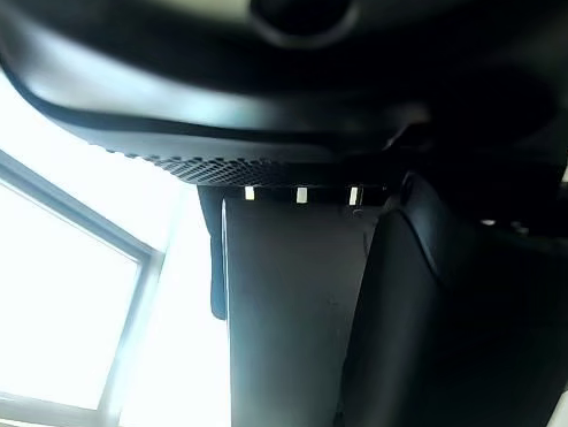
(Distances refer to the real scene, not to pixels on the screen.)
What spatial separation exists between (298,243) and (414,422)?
0.06m

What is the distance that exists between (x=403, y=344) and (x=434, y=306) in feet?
0.04

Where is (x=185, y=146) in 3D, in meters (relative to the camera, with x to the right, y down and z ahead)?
(-0.018, -0.012, 0.067)

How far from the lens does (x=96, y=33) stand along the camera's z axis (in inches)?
1.90

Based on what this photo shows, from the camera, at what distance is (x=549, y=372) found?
59 mm

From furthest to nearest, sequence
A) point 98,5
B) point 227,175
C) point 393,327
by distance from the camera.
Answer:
point 227,175, point 393,327, point 98,5

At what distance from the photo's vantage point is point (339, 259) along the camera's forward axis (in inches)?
4.26

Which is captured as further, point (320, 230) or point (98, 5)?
point (320, 230)

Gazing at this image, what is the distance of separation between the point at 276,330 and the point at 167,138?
0.07 m

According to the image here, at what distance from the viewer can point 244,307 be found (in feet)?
0.35

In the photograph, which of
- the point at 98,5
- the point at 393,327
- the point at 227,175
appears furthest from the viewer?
the point at 227,175

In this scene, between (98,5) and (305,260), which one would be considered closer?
(98,5)

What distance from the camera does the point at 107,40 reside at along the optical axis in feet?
0.16

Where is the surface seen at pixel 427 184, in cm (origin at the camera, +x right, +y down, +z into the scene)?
(2.6, -0.5, 6.2)

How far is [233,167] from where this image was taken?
8.6 centimetres

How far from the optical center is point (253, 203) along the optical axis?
0.374 feet

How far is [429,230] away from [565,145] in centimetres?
2.7

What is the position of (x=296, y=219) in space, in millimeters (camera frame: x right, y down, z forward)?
(4, 2, 113)

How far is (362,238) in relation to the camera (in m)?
0.11

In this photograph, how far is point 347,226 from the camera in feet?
0.37

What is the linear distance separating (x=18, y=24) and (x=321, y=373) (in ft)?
0.33

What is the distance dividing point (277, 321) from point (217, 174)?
48 mm

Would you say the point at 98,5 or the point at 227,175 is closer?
the point at 98,5
